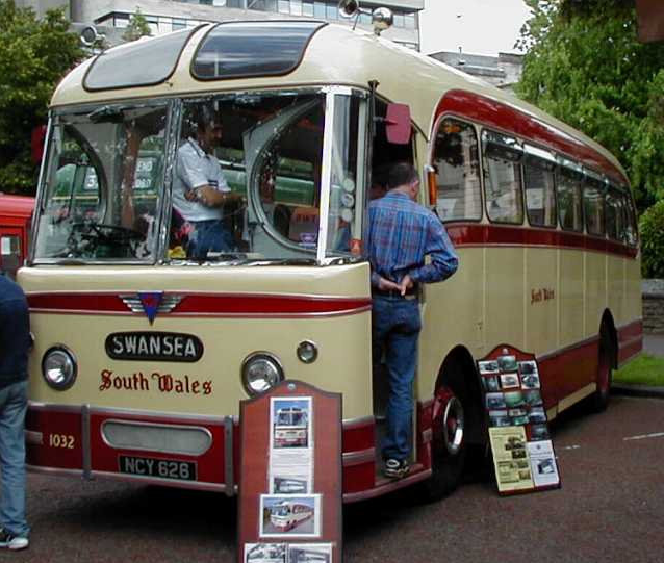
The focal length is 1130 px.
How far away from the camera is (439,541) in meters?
7.02

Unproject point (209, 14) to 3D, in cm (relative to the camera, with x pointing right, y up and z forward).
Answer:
(-681, 1491, 6285)

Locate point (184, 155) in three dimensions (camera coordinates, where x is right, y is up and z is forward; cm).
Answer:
(-90, 77, 692)

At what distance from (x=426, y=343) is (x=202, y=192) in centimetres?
182

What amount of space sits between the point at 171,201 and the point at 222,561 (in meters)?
2.18

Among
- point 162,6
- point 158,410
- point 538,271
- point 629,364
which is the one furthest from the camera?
point 162,6

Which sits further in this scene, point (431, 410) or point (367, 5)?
point (367, 5)

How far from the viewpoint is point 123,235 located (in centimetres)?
706

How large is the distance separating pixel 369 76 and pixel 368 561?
2875 millimetres

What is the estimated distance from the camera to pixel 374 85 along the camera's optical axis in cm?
672

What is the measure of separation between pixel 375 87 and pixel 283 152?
671 millimetres

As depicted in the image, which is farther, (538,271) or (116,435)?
(538,271)

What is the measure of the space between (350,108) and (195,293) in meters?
1.41

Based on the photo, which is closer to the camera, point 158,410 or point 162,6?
point 158,410

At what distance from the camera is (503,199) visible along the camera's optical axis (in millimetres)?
9149

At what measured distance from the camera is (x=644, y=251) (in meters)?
23.2

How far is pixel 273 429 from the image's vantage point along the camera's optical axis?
6.22 meters

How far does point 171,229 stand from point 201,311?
617mm

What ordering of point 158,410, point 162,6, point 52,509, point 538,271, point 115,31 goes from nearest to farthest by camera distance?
point 158,410
point 52,509
point 538,271
point 115,31
point 162,6

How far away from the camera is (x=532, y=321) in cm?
982

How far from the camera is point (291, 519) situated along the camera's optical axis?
613cm

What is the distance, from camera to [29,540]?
7.02 m

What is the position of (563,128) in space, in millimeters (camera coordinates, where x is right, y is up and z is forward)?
(2397, 1584, 11674)
